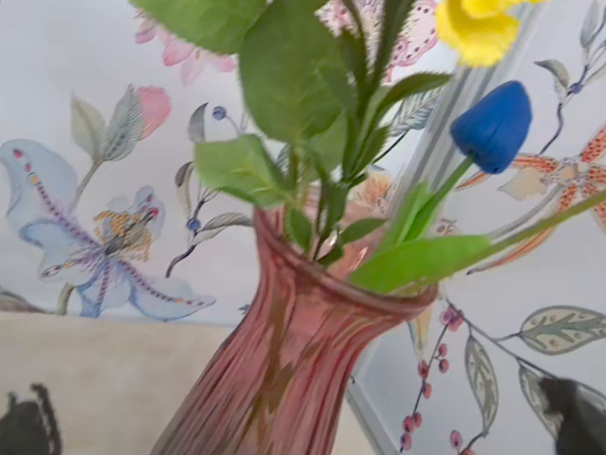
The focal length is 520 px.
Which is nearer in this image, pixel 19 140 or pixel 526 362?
pixel 19 140

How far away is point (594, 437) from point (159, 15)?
159mm

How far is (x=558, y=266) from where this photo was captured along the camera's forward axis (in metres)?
0.45

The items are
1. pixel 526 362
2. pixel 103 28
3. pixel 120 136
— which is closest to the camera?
pixel 103 28

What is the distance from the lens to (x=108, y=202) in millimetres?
443

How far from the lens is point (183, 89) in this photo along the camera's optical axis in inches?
16.57

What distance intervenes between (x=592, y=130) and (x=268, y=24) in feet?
1.23

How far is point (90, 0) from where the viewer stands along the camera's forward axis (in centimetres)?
35.9

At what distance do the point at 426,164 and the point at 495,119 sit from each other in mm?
300

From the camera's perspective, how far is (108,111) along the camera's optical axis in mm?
405

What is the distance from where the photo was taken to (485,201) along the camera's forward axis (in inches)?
20.41

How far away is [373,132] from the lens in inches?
7.17

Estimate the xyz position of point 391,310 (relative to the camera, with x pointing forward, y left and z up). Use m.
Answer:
(0.232, -0.038, -0.031)

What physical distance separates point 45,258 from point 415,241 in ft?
1.09

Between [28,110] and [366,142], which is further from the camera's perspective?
[28,110]

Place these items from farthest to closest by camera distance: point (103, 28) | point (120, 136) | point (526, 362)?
point (526, 362)
point (120, 136)
point (103, 28)

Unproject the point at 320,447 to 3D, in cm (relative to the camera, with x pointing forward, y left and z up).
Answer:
(27.9, -0.9, -10.0)

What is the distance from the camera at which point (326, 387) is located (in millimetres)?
261

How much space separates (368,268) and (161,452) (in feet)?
0.52

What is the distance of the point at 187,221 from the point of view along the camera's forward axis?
48.5 centimetres

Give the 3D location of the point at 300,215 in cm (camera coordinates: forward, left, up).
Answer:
(21.3, 0.1, 0.6)

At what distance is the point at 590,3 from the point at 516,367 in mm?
308

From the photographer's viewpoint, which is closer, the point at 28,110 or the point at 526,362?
the point at 28,110
